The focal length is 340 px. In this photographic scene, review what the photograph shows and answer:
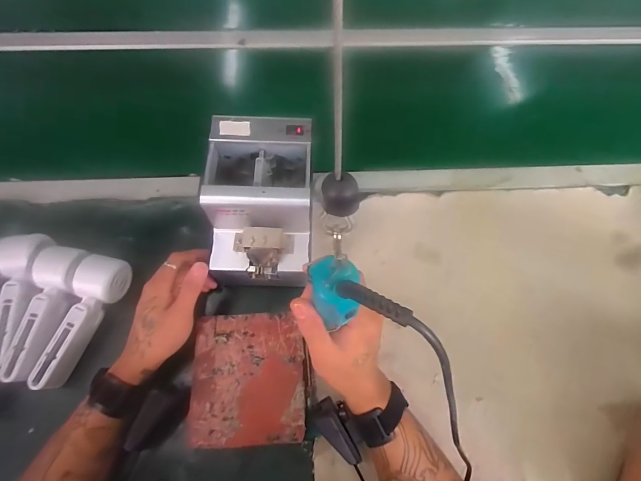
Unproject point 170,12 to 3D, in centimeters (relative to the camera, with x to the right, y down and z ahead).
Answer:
(-33.9, -51.3, 76.2)

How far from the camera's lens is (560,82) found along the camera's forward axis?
1171 millimetres

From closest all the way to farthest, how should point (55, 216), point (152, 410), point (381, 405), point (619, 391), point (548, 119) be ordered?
point (381, 405)
point (152, 410)
point (619, 391)
point (55, 216)
point (548, 119)

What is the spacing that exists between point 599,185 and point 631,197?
0.163ft

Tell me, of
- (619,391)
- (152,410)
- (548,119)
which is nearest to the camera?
(152,410)

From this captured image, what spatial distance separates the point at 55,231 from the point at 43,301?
0.119 metres

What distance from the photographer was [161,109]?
78.4 centimetres

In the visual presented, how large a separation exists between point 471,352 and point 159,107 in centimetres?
80.1

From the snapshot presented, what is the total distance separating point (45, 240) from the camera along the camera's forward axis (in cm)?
44.8

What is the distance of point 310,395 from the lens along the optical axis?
421mm

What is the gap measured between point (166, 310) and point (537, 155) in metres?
1.438

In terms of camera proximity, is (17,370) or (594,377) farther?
(594,377)

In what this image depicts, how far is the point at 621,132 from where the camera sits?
112.0cm

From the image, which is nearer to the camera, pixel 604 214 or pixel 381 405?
pixel 381 405

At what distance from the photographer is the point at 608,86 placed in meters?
1.095

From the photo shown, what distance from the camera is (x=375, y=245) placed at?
1.663ft

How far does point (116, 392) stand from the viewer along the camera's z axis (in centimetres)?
37.3

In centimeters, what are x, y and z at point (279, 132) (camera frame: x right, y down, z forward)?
(-4.8, -12.9, 40.1)

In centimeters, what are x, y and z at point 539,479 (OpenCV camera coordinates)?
(25.6, 28.0, 39.6)

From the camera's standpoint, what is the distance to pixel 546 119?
4.098 feet

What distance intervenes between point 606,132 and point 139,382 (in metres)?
1.498

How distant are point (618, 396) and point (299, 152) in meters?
0.497
